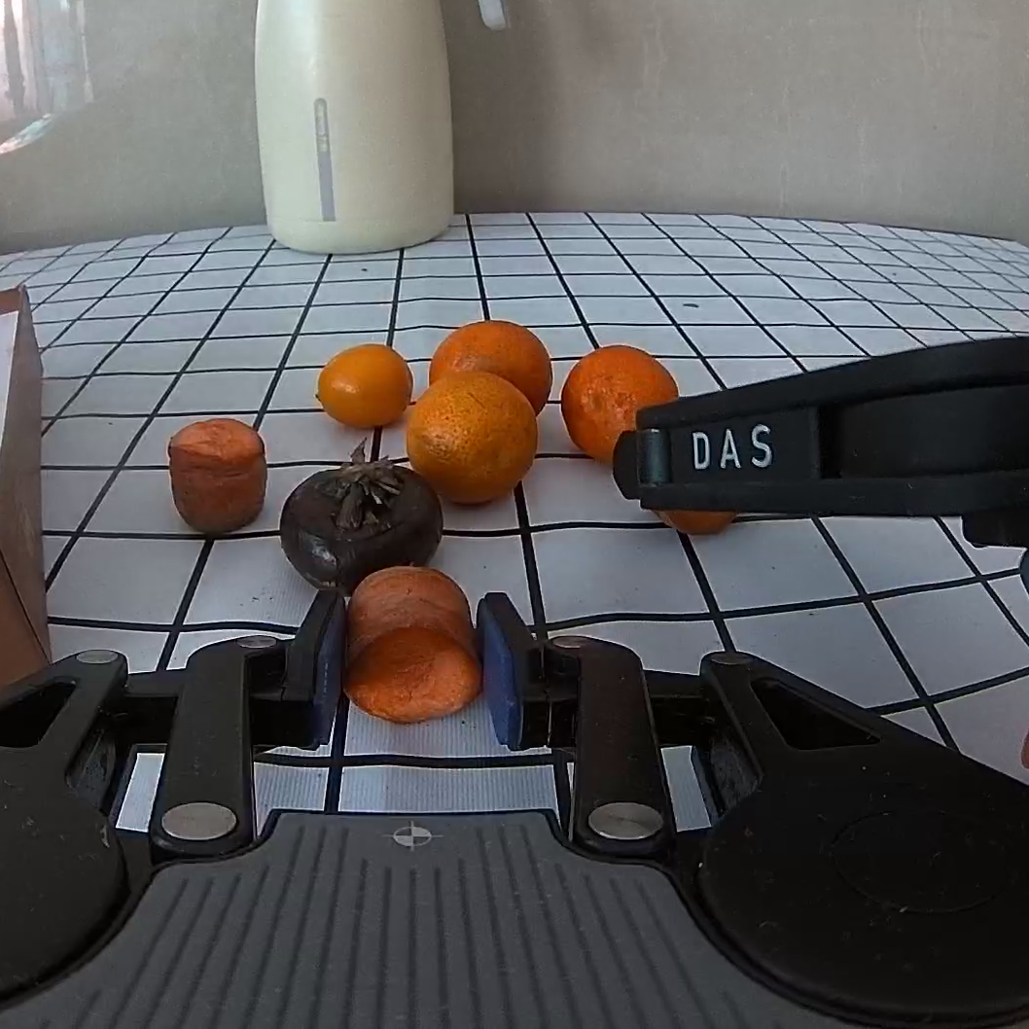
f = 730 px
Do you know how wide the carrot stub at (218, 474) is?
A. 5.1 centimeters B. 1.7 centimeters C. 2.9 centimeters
C
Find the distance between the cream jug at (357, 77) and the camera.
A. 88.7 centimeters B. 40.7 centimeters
B
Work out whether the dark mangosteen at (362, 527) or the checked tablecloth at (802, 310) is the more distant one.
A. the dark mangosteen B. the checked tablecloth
B
